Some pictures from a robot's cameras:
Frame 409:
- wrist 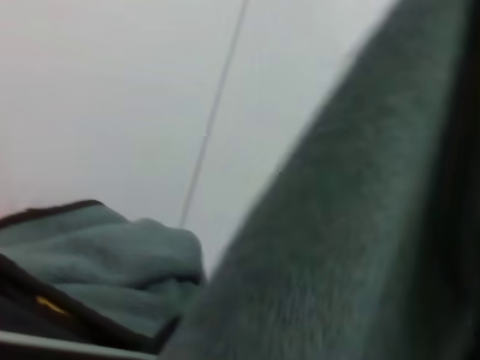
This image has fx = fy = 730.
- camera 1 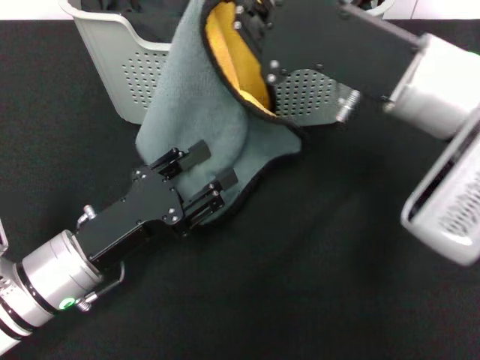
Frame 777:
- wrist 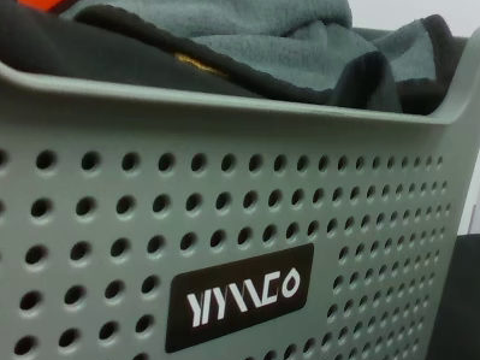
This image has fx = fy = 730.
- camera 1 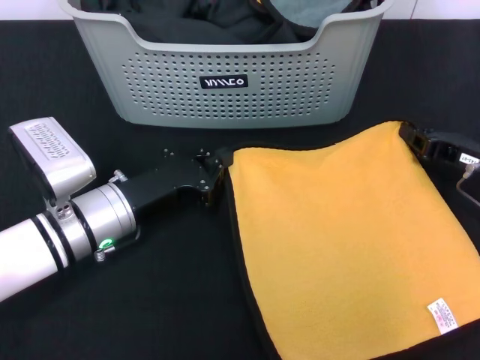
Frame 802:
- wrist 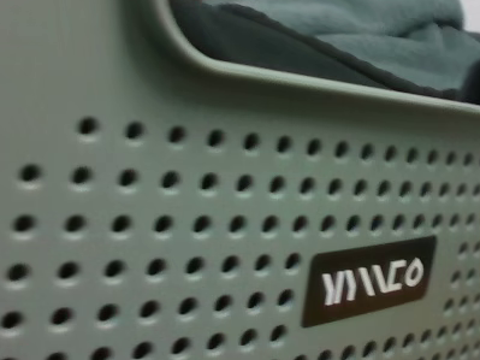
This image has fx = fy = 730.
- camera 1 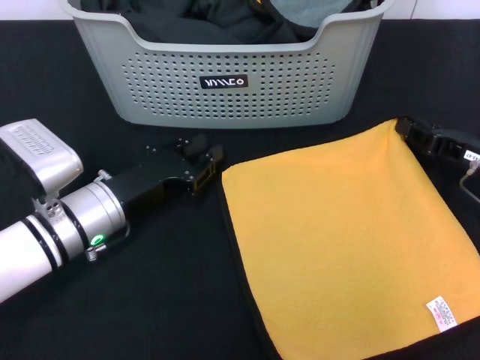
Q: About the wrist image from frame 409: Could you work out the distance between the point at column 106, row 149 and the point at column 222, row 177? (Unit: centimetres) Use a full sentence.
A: The actual distance between the point at column 106, row 149 and the point at column 222, row 177 is close to 14.1 centimeters.
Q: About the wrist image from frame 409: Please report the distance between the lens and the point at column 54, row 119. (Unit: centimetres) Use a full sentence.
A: The point at column 54, row 119 has a depth from the camera of 56.7 centimeters.
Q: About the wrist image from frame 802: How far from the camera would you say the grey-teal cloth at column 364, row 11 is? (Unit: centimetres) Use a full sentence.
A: Relative to the camera, the grey-teal cloth at column 364, row 11 sits at a depth of 33.6 centimeters.
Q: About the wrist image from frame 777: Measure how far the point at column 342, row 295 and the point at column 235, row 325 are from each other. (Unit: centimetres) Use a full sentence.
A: The vector from the point at column 342, row 295 to the point at column 235, row 325 has a length of 5.5 centimeters.
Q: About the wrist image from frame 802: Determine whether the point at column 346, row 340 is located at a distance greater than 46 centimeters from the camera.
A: no
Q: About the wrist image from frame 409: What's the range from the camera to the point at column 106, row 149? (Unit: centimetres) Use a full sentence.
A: The camera is separated from the point at column 106, row 149 by 60.4 centimeters.
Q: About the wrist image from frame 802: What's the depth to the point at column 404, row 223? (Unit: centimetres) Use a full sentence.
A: Along the camera's viewing axis, the point at column 404, row 223 is 21.8 centimeters out.
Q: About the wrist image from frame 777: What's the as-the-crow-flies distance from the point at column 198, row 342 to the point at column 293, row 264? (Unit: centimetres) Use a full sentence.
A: The point at column 198, row 342 and the point at column 293, row 264 are 4.0 centimeters apart.
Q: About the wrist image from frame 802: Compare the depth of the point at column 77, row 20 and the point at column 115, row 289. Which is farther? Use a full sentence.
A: Between the point at column 77, row 20 and the point at column 115, row 289, the greater distance from the camera belongs to the point at column 115, row 289.
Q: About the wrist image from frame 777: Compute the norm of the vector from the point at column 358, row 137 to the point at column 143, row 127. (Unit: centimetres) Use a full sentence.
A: Between the point at column 358, row 137 and the point at column 143, row 127, the distance is 8.6 centimeters.
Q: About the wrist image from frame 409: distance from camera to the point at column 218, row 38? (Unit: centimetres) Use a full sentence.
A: The point at column 218, row 38 appears at a camera distance of 68.9 centimeters.
